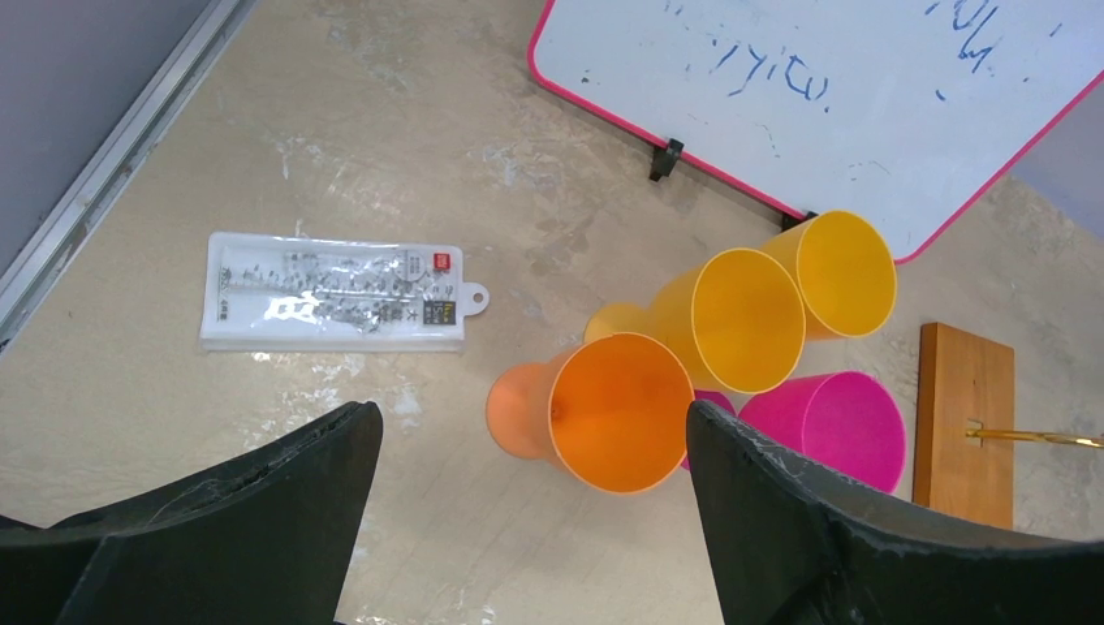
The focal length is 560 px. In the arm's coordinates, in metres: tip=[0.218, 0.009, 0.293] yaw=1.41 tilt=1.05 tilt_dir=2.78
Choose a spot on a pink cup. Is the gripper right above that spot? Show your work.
Pink cup: at (829, 416)
Where the gripper would land: (416, 419)
Error right in the picture: about 0.267 m
Error up in the picture: about 0.004 m
Picture right, in the arm's axes = (cos(yaw), sin(yaw)) = (cos(1.41), sin(1.41)) = (0.160, 0.987)
Picture up, in the arm's axes = (-sin(yaw), cos(yaw)) = (-0.987, 0.160)
Move = error right * picture right + error up * picture up = 0.267 * (0.160, 0.987) + 0.004 * (-0.987, 0.160) = (0.039, 0.264) m
New position = tip + move = (0.218, 0.009) + (0.039, 0.264) = (0.257, 0.273) m
Distance to move = sqrt(0.039^2 + 0.264^2) = 0.267 m
Lined up (within 0.02 m)? 0.267 >= 0.02, so no
